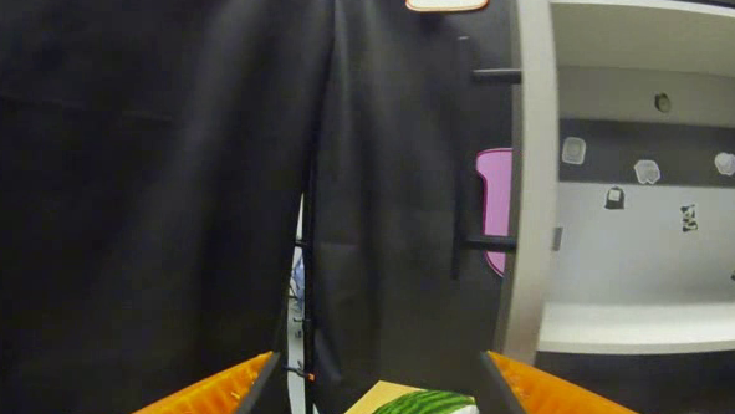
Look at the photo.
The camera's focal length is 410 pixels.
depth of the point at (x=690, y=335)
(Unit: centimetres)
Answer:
Approx. 29.4 centimetres
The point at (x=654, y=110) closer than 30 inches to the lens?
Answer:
Yes
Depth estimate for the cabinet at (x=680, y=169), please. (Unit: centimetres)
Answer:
Approx. 51.0 centimetres
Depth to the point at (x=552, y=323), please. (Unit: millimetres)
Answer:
Approx. 432 millimetres
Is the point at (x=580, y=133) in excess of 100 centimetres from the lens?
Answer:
No
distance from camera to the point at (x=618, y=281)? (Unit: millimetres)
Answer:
Approx. 558 millimetres
